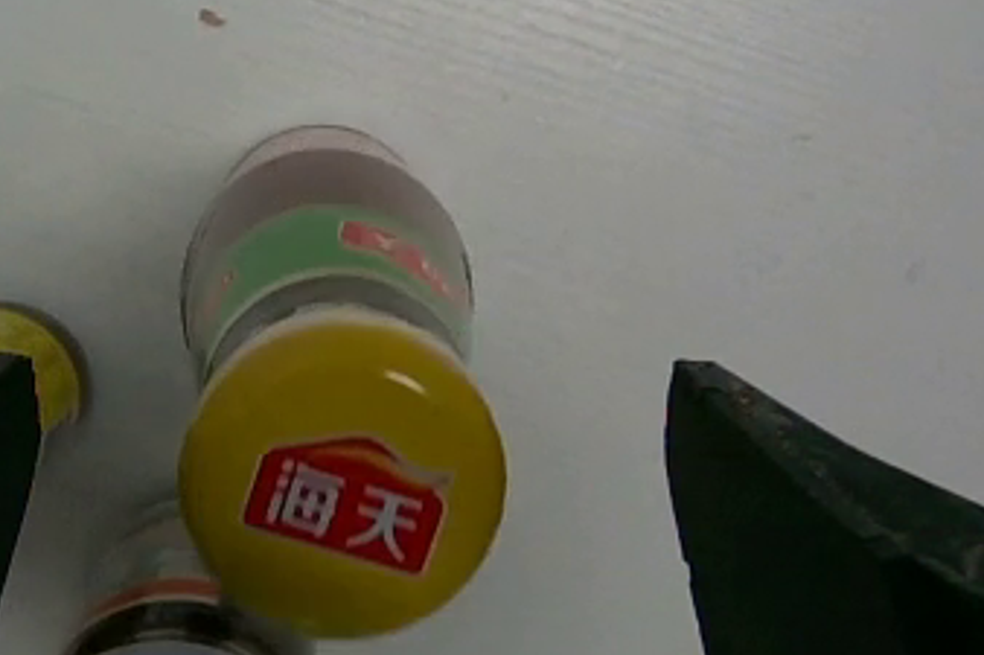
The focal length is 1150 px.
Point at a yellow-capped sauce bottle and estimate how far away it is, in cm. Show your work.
Pixel: (344, 449)
Endpoints: (202, 382), (473, 382)
Size in pixels = 473 - 202 = 271 px
Actual size ~ 2.7 cm
Depth = focal length * actual size / size in pixels = 1150 * 2.7 / 271 = 11.5 cm
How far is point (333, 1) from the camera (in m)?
0.29
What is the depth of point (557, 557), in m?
0.31
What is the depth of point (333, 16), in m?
0.29
